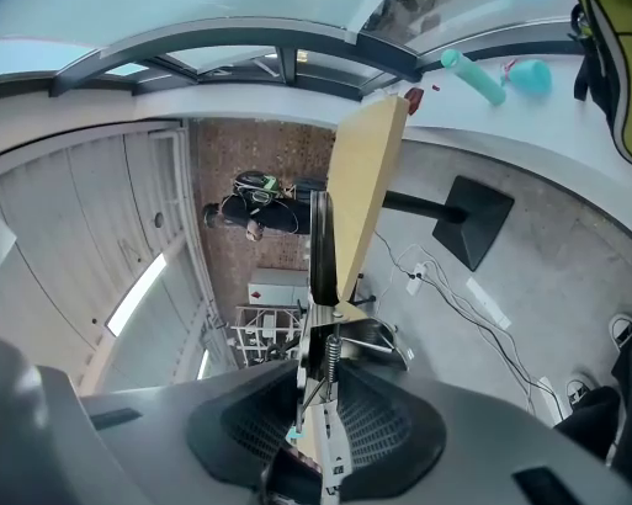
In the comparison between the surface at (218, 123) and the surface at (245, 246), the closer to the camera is the surface at (218, 123).
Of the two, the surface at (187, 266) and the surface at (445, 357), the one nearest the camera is the surface at (445, 357).
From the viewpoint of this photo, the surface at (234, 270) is 3.73 m away.
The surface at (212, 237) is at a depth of 3.31 m.
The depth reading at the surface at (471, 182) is 0.83 m.
